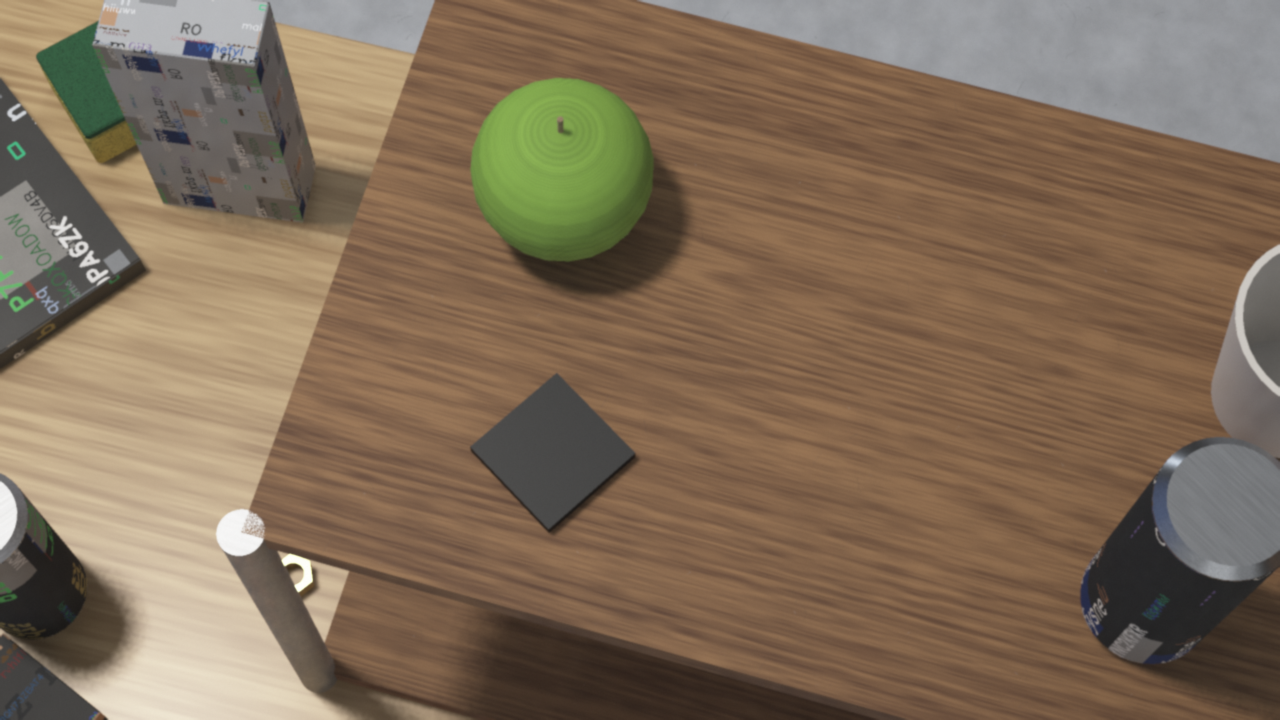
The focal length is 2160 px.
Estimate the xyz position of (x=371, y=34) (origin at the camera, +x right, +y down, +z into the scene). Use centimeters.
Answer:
(-26.2, -31.8, 210.8)

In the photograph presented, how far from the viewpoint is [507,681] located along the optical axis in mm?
1113

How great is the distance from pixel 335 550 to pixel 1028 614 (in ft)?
0.933

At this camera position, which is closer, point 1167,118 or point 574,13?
point 574,13

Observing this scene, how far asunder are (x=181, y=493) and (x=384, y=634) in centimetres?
14.0

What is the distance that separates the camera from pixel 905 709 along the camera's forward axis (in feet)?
2.835

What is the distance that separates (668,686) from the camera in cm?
111.3

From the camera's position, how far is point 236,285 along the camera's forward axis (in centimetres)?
120.6

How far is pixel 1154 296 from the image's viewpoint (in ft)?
3.054

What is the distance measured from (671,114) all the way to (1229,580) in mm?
339

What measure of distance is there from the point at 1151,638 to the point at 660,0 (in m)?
1.385

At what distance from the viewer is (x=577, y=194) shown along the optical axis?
87.5 centimetres

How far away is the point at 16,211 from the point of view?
1.203 metres

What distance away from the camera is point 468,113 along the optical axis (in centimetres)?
95.9

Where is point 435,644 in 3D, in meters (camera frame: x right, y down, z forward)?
(-0.106, 0.148, 1.120)

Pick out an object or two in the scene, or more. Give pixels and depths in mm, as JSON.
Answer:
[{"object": "box", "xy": [209, 103], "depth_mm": 1096}]

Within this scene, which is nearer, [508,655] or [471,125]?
[471,125]

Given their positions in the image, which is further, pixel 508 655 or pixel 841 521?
pixel 508 655
